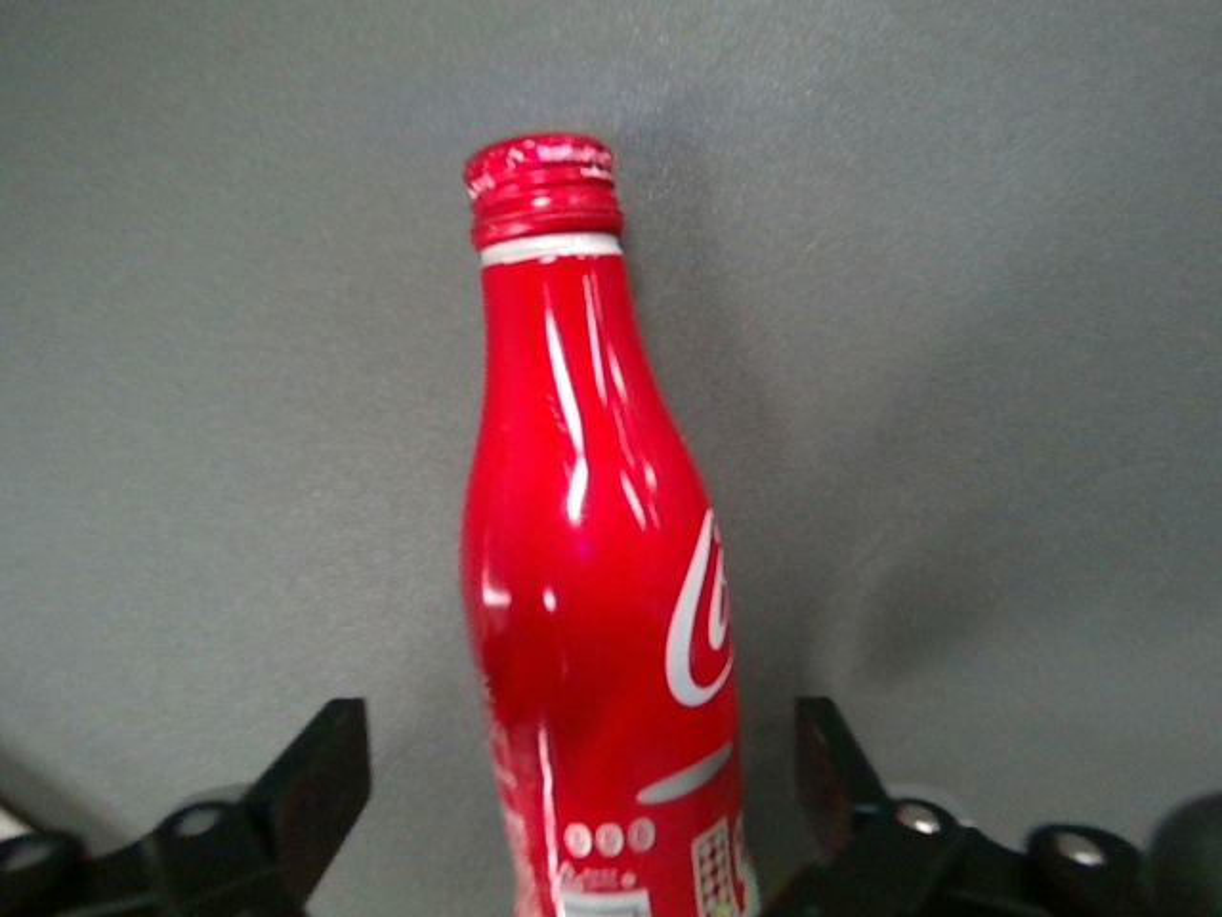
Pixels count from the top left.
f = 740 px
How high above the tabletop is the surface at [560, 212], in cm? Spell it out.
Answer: Three centimetres
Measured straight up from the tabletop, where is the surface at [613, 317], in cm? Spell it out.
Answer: Three centimetres
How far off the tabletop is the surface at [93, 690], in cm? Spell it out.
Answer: Zero centimetres
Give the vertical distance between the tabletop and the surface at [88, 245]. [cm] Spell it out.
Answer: Zero centimetres
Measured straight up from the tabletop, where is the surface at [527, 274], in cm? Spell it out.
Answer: Three centimetres
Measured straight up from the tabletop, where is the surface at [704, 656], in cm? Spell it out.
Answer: Three centimetres
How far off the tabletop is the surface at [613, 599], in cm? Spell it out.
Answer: Four centimetres
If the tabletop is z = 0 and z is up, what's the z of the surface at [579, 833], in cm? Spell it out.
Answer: Four centimetres
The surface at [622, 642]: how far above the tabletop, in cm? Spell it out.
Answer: Four centimetres
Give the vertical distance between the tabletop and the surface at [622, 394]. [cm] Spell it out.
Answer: Three centimetres
